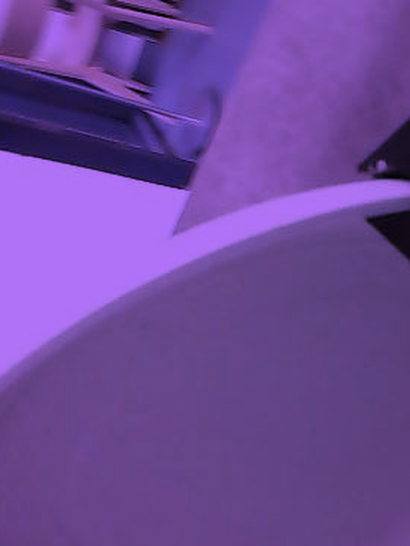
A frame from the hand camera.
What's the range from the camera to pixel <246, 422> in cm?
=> 16 centimetres
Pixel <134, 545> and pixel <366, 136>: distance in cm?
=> 51 centimetres
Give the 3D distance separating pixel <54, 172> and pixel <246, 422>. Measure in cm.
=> 140 centimetres
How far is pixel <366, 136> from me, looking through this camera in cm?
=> 62 centimetres
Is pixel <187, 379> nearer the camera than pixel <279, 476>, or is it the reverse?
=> Pixel <187, 379>
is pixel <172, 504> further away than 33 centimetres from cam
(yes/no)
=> No
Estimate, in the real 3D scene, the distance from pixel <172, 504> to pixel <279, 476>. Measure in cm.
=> 3 centimetres
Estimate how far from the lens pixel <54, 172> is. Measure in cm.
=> 149 centimetres
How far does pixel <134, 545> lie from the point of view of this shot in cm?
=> 17 centimetres
